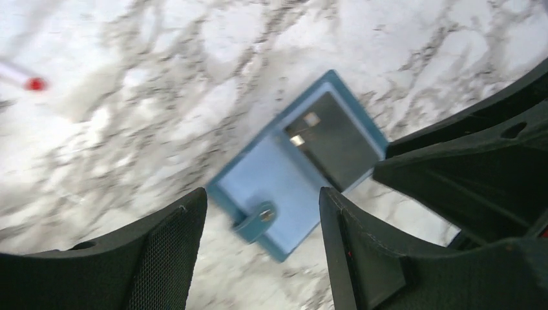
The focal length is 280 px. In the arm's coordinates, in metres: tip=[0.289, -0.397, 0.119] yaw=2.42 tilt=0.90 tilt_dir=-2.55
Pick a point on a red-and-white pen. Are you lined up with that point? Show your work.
Red-and-white pen: pixel (17, 75)
Going straight down, the gripper lands at: (233, 179)
Error right in the picture: about -0.150 m
Error up in the picture: about 0.076 m
Picture right, in the arm's axes = (cos(yaw), sin(yaw)) = (cos(2.42), sin(2.42)) = (-0.751, 0.661)
Picture up, in the arm's axes = (-sin(yaw), cos(yaw)) = (-0.661, -0.751)
Move = error right * picture right + error up * picture up = -0.150 * (-0.751, 0.661) + 0.076 * (-0.661, -0.751) = (0.062, -0.156) m
New position = tip + move = (0.289, -0.397) + (0.062, -0.156) = (0.351, -0.553) m
Length of the move = sqrt(0.062^2 + (-0.156)^2) = 0.168 m
Lined up (within 0.02 m)? 0.168 >= 0.02, so no
